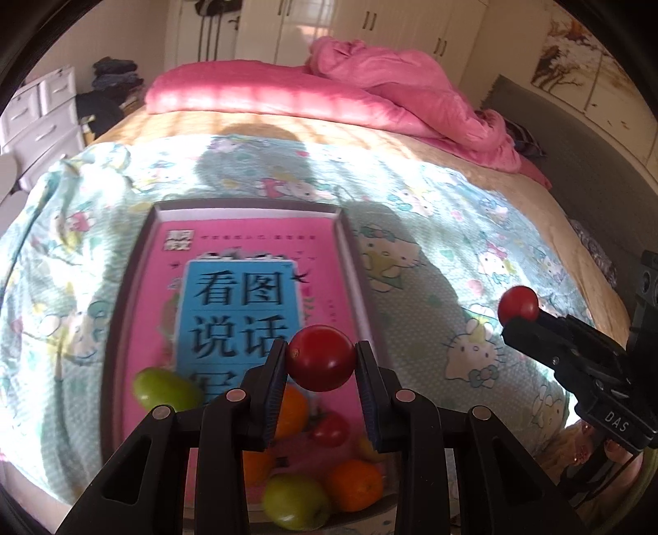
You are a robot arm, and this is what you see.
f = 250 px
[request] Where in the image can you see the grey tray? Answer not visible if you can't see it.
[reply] (353,263)
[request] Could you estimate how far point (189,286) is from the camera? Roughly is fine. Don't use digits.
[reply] Twenty-two centimetres
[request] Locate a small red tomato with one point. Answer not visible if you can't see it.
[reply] (329,428)
